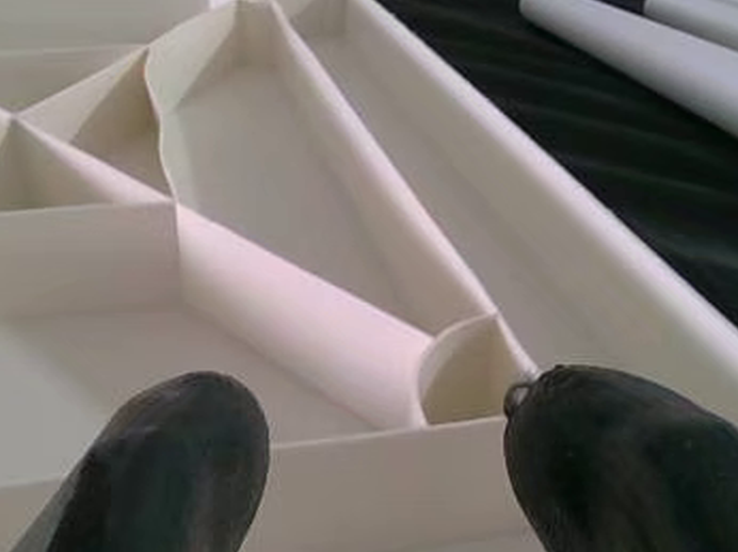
(1) How far does the camera sit from the spot at x=114, y=442 in millimetres?
Solution: 72 millimeters
(2) does the spot at x=604, y=152 exceed 550 millimeters in distance from the camera
(Y/N)
Solution: N
(3) is the spot at x=636, y=399 further away than 190 millimeters from cam
(Y/N)
Solution: N
(4) Which one's nearer, the spot at x=124, y=461 or the spot at x=26, y=361?
Solution: The spot at x=124, y=461
(5) What's the depth of the spot at x=131, y=506 in this frame in millimetres?
Solution: 64 millimeters
(6) Measure the straight-line distance from the spot at x=114, y=442 to the spot at x=216, y=446. Use millimetres.
Solution: 11 millimeters
